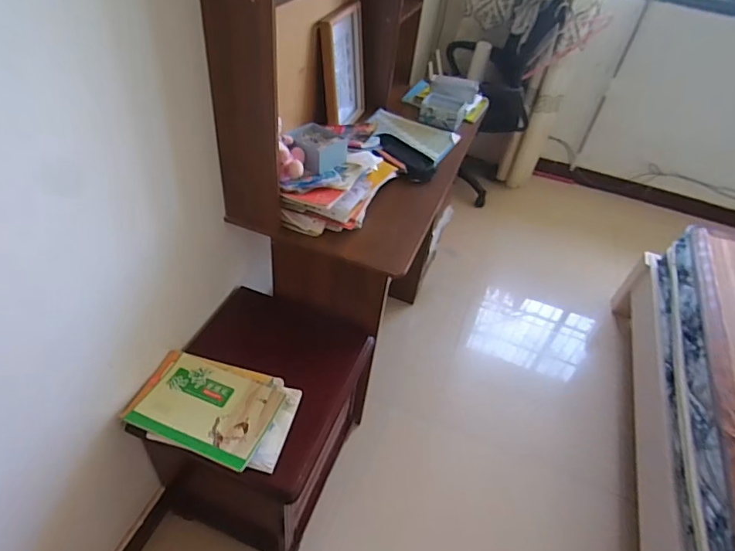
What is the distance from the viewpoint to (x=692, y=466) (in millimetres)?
1123

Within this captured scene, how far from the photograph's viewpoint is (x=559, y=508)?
1387mm

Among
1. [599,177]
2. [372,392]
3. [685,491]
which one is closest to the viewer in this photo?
[685,491]

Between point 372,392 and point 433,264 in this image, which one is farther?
point 433,264

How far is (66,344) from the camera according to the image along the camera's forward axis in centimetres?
78.6

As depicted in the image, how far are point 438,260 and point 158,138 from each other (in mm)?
1287

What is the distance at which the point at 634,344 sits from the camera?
1700mm

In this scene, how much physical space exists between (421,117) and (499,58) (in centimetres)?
108.6

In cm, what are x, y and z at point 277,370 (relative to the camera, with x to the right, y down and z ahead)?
(-20.7, 21.8, 107.2)

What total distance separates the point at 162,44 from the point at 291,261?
538 millimetres

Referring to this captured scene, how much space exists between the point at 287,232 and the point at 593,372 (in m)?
1.514

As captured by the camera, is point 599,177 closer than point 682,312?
No

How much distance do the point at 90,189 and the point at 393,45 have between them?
1.016m

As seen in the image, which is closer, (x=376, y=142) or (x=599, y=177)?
(x=376, y=142)

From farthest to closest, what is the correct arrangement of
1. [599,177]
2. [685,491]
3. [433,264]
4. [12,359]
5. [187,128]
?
1. [599,177]
2. [433,264]
3. [685,491]
4. [187,128]
5. [12,359]

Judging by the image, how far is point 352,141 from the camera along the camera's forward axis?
118.9 centimetres

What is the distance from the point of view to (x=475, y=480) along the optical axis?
151.2cm

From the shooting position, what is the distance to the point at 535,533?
1.375 metres

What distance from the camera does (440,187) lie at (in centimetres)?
125.5

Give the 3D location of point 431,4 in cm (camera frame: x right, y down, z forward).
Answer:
(31.6, -134.7, 238.0)

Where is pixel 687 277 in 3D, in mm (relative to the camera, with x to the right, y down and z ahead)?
(1027, 6, 1541)

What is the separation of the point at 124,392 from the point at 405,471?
0.969m

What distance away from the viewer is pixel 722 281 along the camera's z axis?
148.9 cm
